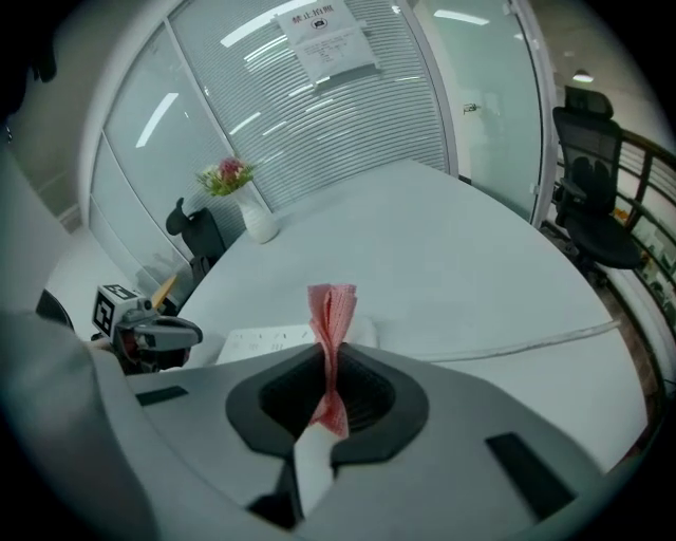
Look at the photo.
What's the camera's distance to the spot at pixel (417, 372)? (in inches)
Depth: 2.4 inches.
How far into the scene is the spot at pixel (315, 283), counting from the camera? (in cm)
It's roughly 27.6 centimeters from the lens.
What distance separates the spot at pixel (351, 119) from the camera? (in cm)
About 60.2 centimeters from the camera.
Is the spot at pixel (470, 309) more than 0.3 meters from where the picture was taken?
No.
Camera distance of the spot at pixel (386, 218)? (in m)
The depth is 0.339 meters.
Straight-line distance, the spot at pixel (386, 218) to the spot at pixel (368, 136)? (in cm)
Just about 61.8 centimeters.
